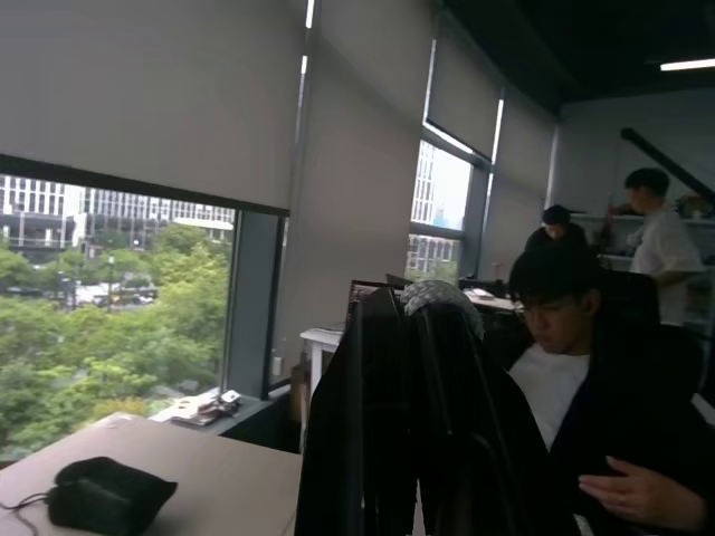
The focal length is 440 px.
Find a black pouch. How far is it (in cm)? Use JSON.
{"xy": [107, 497], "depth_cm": 52.1}
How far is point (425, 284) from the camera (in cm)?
9.1
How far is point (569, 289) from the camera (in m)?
0.834
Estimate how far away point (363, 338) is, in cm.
7.5
